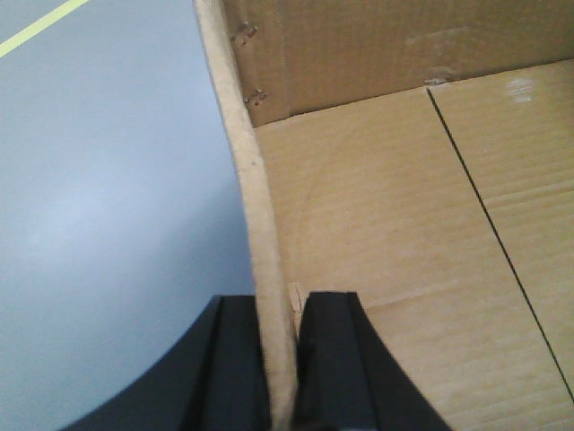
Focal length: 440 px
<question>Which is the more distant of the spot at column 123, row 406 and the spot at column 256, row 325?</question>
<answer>the spot at column 256, row 325</answer>
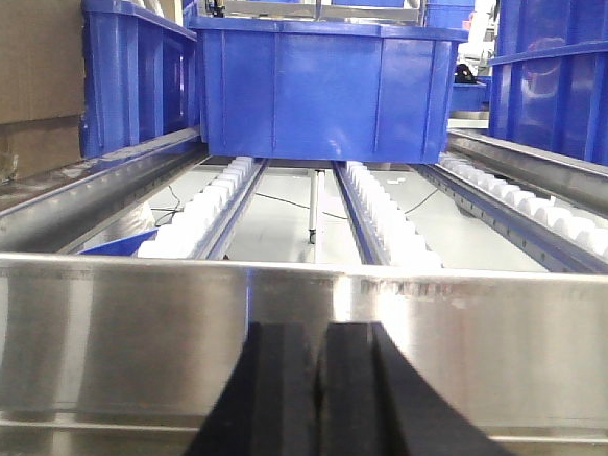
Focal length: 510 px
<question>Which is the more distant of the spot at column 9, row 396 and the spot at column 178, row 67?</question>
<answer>the spot at column 178, row 67</answer>
